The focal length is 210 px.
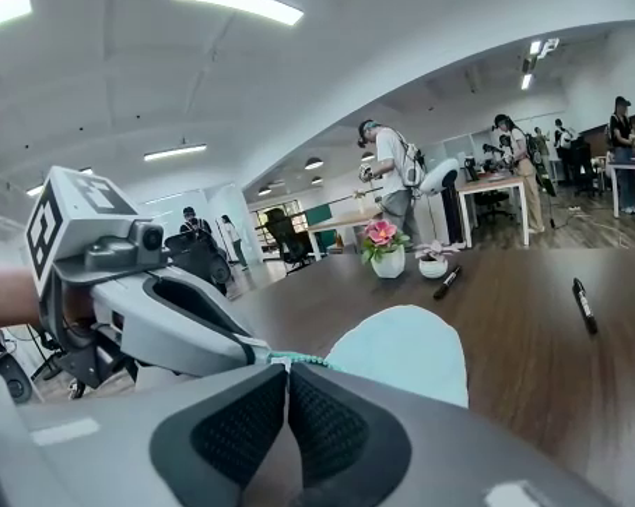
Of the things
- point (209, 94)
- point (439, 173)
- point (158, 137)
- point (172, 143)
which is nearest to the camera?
point (439, 173)

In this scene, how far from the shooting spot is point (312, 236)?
2.727 m

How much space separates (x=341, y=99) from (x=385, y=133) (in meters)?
1.492

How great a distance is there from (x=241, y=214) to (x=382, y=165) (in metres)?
4.209

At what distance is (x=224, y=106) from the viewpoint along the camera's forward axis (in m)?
3.598

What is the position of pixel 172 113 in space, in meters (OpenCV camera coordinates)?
(-2.698, -2.761, 3.085)

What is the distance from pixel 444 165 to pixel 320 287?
1710 millimetres

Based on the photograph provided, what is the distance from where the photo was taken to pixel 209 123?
3.925 meters

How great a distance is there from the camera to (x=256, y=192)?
550.3cm

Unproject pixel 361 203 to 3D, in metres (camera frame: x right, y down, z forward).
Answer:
(0.530, -0.599, 2.493)

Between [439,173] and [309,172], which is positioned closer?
[439,173]

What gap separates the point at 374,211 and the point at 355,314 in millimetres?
2025

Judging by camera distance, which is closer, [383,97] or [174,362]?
[174,362]

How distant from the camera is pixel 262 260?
17.389ft

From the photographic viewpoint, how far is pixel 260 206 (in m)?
5.589

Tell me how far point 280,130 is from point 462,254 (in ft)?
13.360

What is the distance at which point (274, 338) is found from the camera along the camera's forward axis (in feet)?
1.281

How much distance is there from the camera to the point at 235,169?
17.264 ft

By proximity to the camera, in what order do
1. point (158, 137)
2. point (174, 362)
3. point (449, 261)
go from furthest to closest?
1. point (158, 137)
2. point (449, 261)
3. point (174, 362)

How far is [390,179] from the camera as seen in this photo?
1819 mm

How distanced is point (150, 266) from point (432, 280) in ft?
1.618

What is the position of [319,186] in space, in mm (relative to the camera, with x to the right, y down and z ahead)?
(73, -1706, 5263)

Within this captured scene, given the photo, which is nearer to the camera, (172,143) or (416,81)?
(416,81)
